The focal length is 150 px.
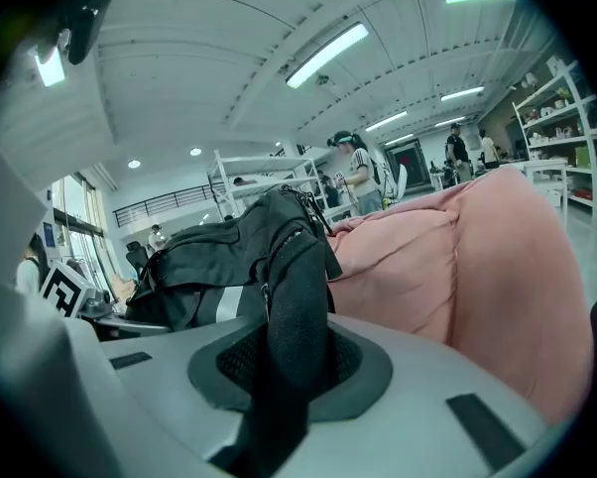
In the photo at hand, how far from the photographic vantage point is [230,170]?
2089 mm

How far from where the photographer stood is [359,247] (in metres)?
0.235

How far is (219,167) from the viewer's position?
66.58 inches

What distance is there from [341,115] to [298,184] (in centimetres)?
223.3

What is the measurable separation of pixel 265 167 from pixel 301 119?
5.491 ft

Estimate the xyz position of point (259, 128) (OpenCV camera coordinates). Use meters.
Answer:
(-0.838, -2.408, 2.774)

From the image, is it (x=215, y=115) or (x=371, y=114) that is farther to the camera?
(x=371, y=114)

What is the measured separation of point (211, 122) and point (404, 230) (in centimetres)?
330.5

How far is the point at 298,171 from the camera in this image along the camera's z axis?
3.420 meters

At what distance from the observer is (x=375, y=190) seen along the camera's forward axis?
1456mm

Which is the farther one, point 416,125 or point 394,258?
point 416,125

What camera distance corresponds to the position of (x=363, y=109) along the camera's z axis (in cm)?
298.4

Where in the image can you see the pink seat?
[452, 255]

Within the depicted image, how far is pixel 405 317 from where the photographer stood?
0.158 metres

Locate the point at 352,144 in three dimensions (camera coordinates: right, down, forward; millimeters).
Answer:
(588, -1025, 1423)

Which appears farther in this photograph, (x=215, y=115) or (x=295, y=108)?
(x=295, y=108)

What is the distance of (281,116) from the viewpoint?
2.661 meters

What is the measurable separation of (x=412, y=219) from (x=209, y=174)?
8.707ft
